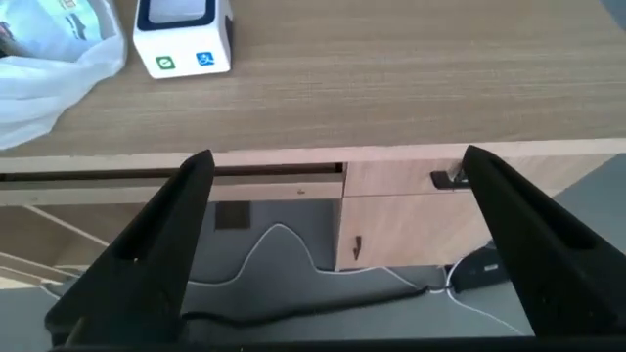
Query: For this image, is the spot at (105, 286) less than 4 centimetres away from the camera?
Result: No.
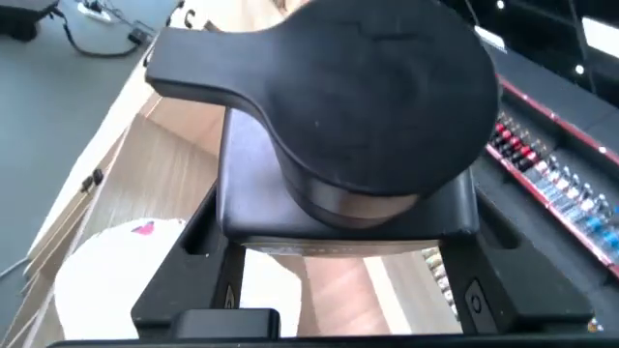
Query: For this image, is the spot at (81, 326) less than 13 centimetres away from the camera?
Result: No.
